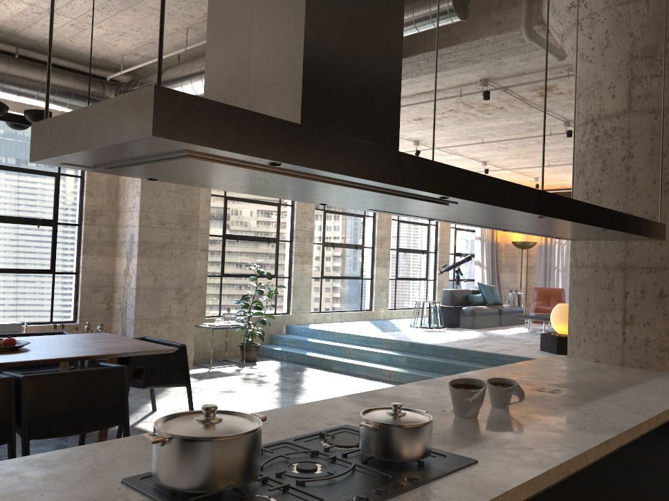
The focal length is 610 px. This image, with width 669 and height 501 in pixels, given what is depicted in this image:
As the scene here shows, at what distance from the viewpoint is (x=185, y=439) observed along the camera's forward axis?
138cm

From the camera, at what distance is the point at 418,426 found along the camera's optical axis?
1664mm

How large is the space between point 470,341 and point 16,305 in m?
6.10

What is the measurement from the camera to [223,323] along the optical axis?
350 inches

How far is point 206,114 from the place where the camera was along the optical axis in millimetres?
1143

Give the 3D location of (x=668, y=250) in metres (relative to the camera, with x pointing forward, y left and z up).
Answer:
(3.58, -1.96, 0.00)

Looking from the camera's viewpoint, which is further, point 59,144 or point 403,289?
point 403,289

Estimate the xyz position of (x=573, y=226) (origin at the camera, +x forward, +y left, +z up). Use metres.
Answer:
(2.64, -1.03, 0.10)

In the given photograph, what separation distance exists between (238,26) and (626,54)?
3.04m

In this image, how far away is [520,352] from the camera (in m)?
7.96

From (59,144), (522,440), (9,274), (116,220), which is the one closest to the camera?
(59,144)

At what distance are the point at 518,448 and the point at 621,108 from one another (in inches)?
106

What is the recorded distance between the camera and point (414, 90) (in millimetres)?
7440

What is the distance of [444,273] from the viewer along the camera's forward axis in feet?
46.3

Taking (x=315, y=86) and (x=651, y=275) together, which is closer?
(x=315, y=86)

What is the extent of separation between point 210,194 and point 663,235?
712 centimetres

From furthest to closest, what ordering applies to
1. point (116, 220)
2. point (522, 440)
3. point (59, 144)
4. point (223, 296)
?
point (223, 296) > point (116, 220) > point (522, 440) > point (59, 144)

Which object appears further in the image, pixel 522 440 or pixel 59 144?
pixel 522 440

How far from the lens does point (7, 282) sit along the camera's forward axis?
7.34m

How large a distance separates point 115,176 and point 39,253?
55.4 inches

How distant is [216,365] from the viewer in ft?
28.8

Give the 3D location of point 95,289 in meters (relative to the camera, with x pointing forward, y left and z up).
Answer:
(8.05, 3.13, -0.51)

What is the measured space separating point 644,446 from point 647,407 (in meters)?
0.29
